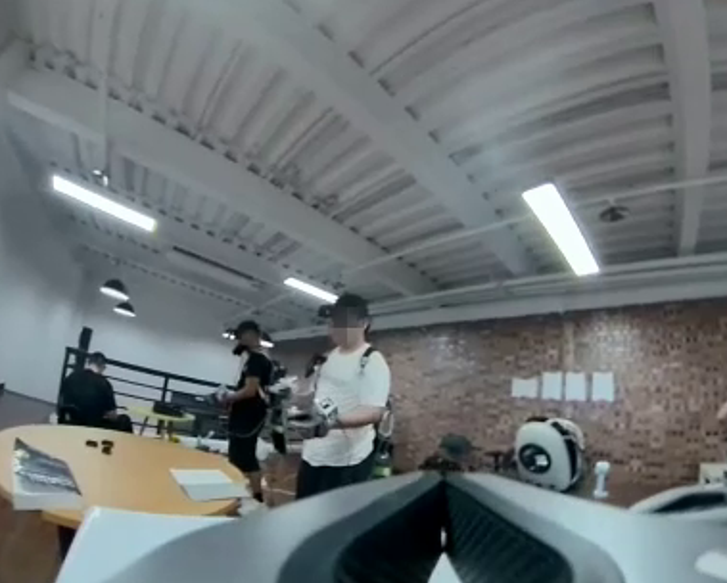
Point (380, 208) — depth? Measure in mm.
2884 mm
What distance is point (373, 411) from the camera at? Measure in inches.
48.1 in
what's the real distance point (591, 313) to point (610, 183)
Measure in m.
1.427 m
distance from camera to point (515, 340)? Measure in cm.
303.2 cm
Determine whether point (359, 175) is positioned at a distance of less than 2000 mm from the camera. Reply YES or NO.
NO
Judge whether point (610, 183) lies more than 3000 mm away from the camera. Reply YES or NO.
NO
